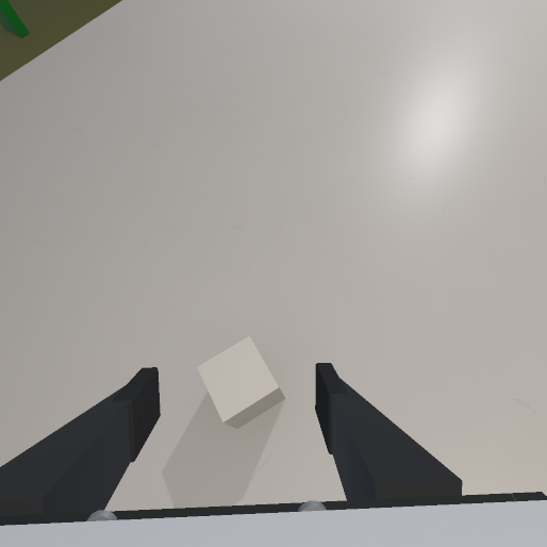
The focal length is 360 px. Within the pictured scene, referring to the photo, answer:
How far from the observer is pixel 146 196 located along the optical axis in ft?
0.827

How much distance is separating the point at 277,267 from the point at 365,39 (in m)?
0.227

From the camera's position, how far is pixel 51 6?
202.6 cm

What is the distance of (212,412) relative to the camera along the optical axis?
177 mm

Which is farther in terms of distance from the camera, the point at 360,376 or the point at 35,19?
the point at 35,19

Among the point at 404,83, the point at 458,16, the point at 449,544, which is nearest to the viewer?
the point at 449,544

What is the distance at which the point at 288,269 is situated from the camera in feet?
0.686

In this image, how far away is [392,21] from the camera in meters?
0.313

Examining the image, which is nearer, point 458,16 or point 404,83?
point 404,83

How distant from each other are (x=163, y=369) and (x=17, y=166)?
215 millimetres

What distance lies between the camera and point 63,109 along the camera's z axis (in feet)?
1.029

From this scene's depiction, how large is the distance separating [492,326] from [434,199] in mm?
83

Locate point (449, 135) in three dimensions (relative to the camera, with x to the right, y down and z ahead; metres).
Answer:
(0.118, -0.092, 0.242)

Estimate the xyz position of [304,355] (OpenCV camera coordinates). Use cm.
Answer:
(1.6, 4.2, 18.4)

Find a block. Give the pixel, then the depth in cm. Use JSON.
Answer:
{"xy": [241, 383], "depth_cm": 15.5}

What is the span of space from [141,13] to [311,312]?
37.3 centimetres

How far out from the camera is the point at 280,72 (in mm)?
299

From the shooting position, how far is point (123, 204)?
25.1cm
